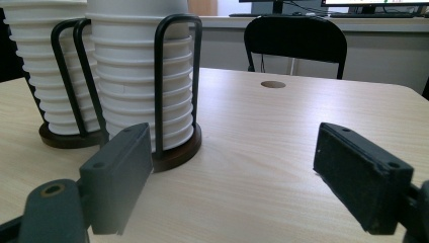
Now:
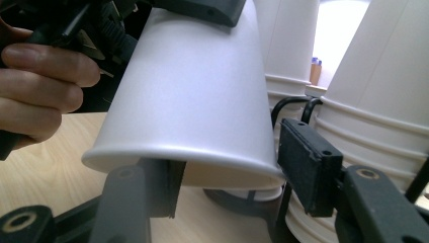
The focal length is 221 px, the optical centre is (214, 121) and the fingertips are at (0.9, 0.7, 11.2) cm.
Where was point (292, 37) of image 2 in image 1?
out of view
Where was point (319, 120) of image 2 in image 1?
[96, 39]
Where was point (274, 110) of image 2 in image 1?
[52, 39]
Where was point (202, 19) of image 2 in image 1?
out of view
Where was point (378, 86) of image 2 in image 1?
out of view
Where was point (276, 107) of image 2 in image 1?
[53, 35]
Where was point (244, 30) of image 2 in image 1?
out of view
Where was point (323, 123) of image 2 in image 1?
[100, 40]
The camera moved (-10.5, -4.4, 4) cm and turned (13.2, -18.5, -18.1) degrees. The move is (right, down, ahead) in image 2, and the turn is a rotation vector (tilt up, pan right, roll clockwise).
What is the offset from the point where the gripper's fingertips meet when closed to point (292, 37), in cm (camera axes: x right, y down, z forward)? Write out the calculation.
Match in image 1: out of view, so can't triangulate
Depth by eye ≈ 20.0 cm
Right of the camera = (x - centre x) · depth / focal length = (292 - 214) · 20.0 / 221 = 7.1 cm
Down from the camera = (y - centre y) · depth / focal length = (37 - 121) · 20.0 / 221 = -7.6 cm
Offset = (right, down, depth) - fingertips = (7.1, -7.6, 20.0) - (0.9, 0.7, 11.2) = (6.2, -8.3, 8.8) cm
Would the fingertips close on that exact spot? no
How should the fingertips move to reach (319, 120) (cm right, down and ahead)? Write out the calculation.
Match in image 1: (96, 39)
Lens distortion: small
Corrected for the turn = (96, 39) rotated by (-13.2, 18.5, 18.1) degrees = (199, 80)
Disparity in x = 199 - 319 = -120 px
Pixels from centre = 199 - 214 = -15 px
Depth = (focal length · move right - pixels from centre · move ahead) / disparity = (221 · (-10.5) - (-15) · 4) / (-120) = (-2320.5 - (-60)) / (-120) = -2260.5 / (-120) = 18.8 cm
Right of the camera = (x - centre x) · depth / focal length = (319 - 214) · 18.8 / 221 = 8.9 cm
Down from the camera = (y - centre y) · depth / focal length = (120 - 121) · 18.8 / 221 = -0.1 cm
Offset = (right, down, depth) - fingertips = (8.9, -0.1, 18.8) - (0.9, 0.7, 11.2) = (8.0, -0.8, 7.6) cm
Would the fingertips close on that exact spot? no
